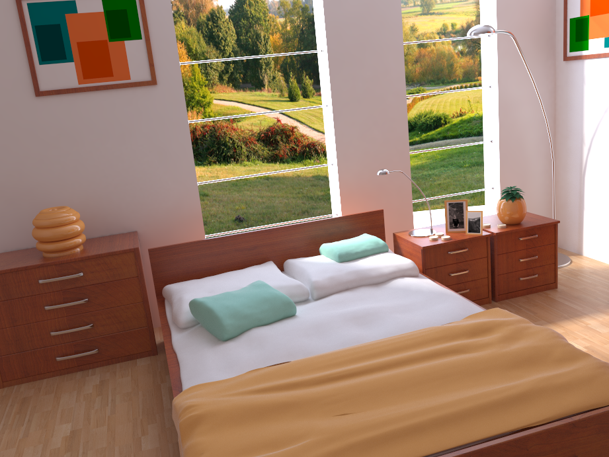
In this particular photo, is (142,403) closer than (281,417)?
No

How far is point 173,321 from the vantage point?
2836 millimetres

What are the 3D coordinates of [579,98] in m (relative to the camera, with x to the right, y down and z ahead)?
(1.83, -0.87, 3.90)

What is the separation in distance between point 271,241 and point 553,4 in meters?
2.51

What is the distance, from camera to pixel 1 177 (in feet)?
10.5

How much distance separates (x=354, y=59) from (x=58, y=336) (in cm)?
234

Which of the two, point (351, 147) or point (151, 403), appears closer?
point (151, 403)

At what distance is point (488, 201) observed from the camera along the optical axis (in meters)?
4.30

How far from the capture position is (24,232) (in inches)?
129

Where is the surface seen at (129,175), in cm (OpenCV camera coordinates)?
(-101, -31, 339)

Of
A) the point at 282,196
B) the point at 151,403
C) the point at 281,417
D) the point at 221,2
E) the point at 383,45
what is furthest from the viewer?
the point at 282,196

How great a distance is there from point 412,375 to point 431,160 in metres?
4.18

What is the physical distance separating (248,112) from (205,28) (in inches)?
32.8

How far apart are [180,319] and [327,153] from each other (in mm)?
1641

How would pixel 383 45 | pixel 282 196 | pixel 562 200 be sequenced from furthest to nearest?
pixel 282 196, pixel 562 200, pixel 383 45

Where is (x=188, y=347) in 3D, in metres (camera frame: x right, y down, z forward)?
(-0.51, 0.52, 2.55)

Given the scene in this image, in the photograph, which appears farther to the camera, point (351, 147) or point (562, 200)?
point (562, 200)

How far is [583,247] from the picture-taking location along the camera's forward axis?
409 cm

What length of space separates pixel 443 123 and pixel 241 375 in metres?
4.29

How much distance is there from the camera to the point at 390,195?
3899 mm

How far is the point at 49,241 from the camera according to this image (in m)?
3.06

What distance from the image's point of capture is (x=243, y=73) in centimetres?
551

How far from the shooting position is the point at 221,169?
5631 millimetres
